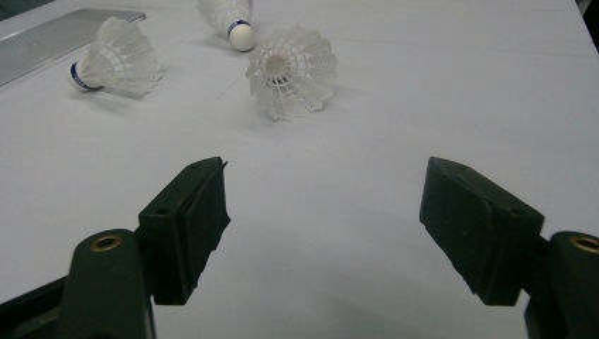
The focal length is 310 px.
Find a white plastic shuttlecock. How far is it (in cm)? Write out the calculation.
Pixel: (291, 74)
Endpoints: (250, 87), (336, 57)
Size in pixels = √((336 − 250)² + (87 − 57)²) = 91 px
True size ≈ 6.4 cm
Distance = focal length × true size / size in pixels = 310 × 6.4 / 91 = 21.8 cm
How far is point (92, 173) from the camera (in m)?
0.202
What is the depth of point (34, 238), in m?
0.167
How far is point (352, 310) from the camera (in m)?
0.124
